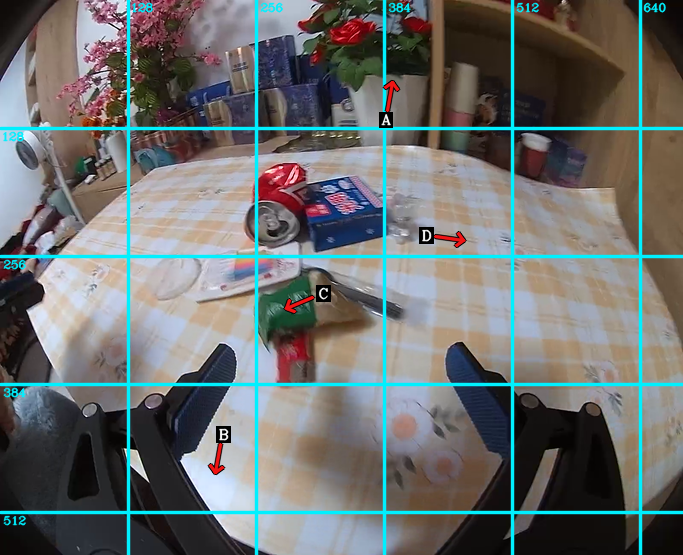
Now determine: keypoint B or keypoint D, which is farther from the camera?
That would be keypoint D.
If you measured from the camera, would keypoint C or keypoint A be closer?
Keypoint C, it seems.
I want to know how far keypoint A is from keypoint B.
They're about 578 millimetres apart.
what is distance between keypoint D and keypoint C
They're about 212 millimetres apart.
